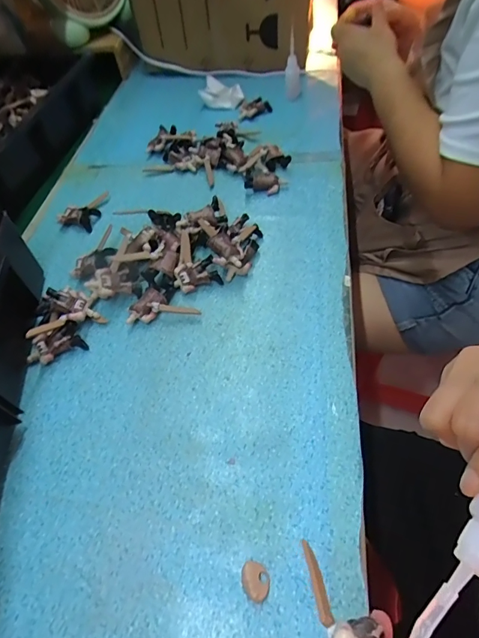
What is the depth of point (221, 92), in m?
0.690
